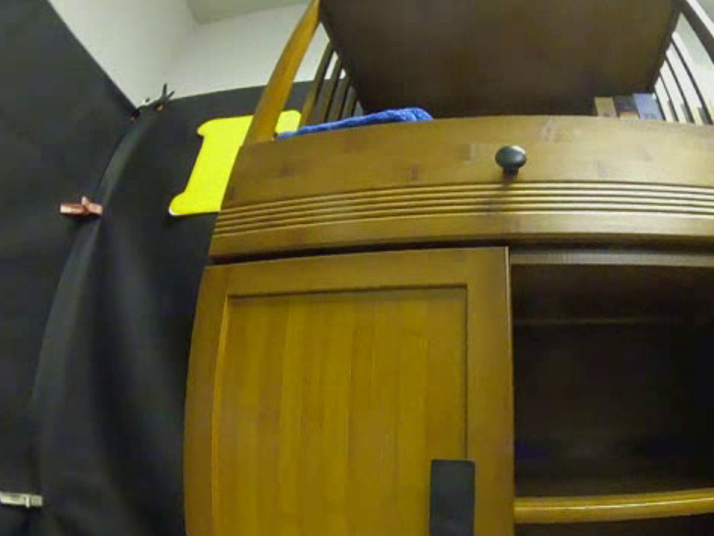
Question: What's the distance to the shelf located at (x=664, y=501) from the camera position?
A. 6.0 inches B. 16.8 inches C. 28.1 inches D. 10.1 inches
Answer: D.

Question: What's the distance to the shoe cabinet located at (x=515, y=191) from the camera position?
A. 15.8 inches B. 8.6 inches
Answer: A.

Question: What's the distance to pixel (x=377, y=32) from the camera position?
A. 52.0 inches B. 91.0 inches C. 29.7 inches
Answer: C.

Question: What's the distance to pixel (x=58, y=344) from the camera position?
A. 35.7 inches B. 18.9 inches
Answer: A.

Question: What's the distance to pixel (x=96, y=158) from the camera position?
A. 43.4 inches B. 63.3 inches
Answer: A.

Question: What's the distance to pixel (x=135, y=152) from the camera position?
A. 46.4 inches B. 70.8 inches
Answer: A.

